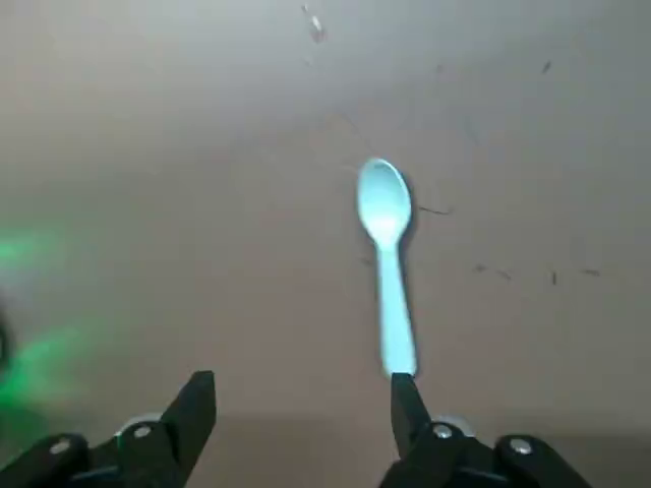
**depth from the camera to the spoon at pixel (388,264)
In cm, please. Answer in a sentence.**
The z-distance from the camera to the spoon at pixel (388,264) is 27 cm.

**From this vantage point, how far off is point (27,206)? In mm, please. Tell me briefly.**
Point (27,206) has a depth from the camera of 416 mm.

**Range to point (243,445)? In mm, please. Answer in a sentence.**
In this image, the depth of point (243,445) is roughly 378 mm.

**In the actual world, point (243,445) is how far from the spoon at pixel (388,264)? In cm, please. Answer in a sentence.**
As the crow flies, point (243,445) to the spoon at pixel (388,264) is 24 cm.

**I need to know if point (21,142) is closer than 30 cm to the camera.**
no

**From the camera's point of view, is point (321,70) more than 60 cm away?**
no

